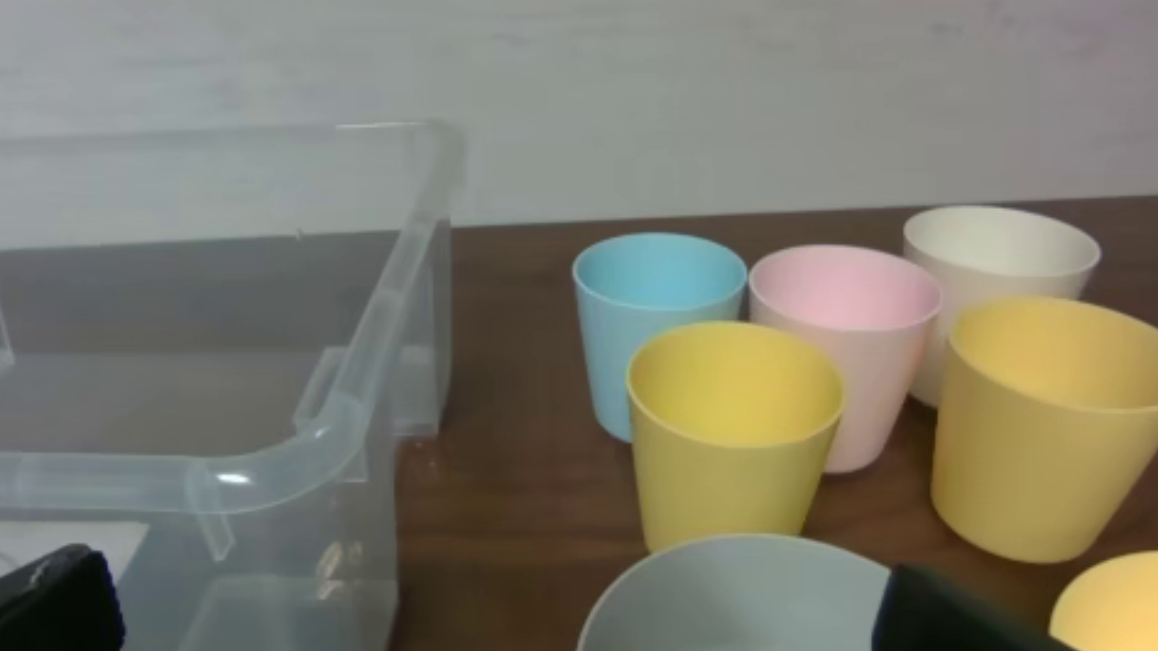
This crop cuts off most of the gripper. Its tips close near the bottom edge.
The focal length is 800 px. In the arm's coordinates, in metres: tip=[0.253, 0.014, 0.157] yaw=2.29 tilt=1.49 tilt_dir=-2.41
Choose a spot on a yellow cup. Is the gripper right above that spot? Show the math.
Yellow cup: at (733, 385)
Going straight down, the gripper lands: below the picture
Offset right in the picture ≈ 0.085 m
Offset up in the picture ≈ 0.198 m
Picture right, in the arm's axes = (cos(yaw), sin(yaw)) = (cos(2.29), sin(2.29)) = (-0.659, 0.752)
Picture up, in the arm's axes = (-sin(yaw), cos(yaw)) = (-0.752, -0.659)
Move = offset right × picture right + offset up × picture up = 0.085 × (-0.659, 0.752) + 0.198 × (-0.752, -0.659) = (-0.205, -0.067) m
Target = tip + move = (0.253, 0.014) + (-0.205, -0.067) = (0.048, -0.053) m
Length of the move = √((-0.205)² + (-0.067)²) = 0.216 m
Lined up (within 0.02 m)? 0.216 ≥ 0.02, so no
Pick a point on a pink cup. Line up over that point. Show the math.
Pink cup: at (848, 297)
Going straight down, the gripper lands: below the picture
Offset right in the picture ≈ 0.151 m
Offset up in the picture ≈ 0.256 m
Picture right, in the arm's axes = (cos(yaw), sin(yaw)) = (cos(2.29), sin(2.29)) = (-0.659, 0.752)
Picture up, in the arm's axes = (-sin(yaw), cos(yaw)) = (-0.752, -0.659)
Move = offset right × picture right + offset up × picture up = 0.151 × (-0.659, 0.752) + 0.256 × (-0.752, -0.659) = (-0.292, -0.055) m
Target = tip + move = (0.253, 0.014) + (-0.292, -0.055) = (-0.039, -0.041) m
Length of the move = √((-0.292)² + (-0.055)²) = 0.297 m
Lined up to begin with (within 0.02 m)? 0.297 ≥ 0.02, so no
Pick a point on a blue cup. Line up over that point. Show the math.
Blue cup: at (657, 282)
Going straight down, the gripper lands: below the picture
Offset right in the picture ≈ 0.070 m
Offset up in the picture ≈ 0.282 m
Picture right, in the arm's axes = (cos(yaw), sin(yaw)) = (cos(2.29), sin(2.29)) = (-0.659, 0.752)
Picture up, in the arm's axes = (-sin(yaw), cos(yaw)) = (-0.752, -0.659)
Move = offset right × picture right + offset up × picture up = 0.070 × (-0.659, 0.752) + 0.282 × (-0.752, -0.659) = (-0.258, -0.133) m
Target = tip + move = (0.253, 0.014) + (-0.258, -0.133) = (-0.005, -0.119) m
Length of the move = √((-0.258)² + (-0.133)²) = 0.290 m
Lined up to begin with (within 0.02 m)? 0.290 ≥ 0.02, so no
